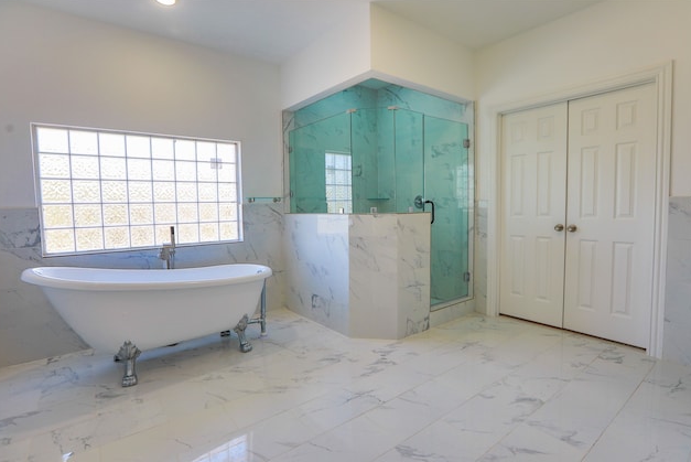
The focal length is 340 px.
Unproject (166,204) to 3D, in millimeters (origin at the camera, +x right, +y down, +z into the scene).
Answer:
(-1651, -245, 3154)

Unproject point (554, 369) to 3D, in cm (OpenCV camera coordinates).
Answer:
(138, 91, 227)

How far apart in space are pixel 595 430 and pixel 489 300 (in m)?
1.79

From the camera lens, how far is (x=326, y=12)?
267 centimetres

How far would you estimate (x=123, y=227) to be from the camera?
294 centimetres

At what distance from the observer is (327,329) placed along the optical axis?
3.11m

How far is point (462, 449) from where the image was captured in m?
1.53

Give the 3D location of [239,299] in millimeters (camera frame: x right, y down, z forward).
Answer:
(-784, 506, 2534)

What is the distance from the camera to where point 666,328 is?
2386 millimetres

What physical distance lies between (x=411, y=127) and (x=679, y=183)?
1940 mm

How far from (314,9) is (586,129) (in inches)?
92.1

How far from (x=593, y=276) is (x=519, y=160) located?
1.16m

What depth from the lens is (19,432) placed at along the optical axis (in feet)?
5.51

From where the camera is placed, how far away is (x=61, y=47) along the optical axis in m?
2.54

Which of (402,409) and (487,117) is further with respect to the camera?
(487,117)

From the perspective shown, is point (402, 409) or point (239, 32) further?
point (239, 32)

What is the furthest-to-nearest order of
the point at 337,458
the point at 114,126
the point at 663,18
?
the point at 114,126 → the point at 663,18 → the point at 337,458

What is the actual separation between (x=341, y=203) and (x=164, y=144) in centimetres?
169

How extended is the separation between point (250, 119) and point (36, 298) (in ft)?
7.58

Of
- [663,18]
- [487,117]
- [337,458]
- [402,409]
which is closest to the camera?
[337,458]

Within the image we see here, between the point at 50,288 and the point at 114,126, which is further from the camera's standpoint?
the point at 114,126

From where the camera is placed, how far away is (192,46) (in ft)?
10.2

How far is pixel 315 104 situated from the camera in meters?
3.55
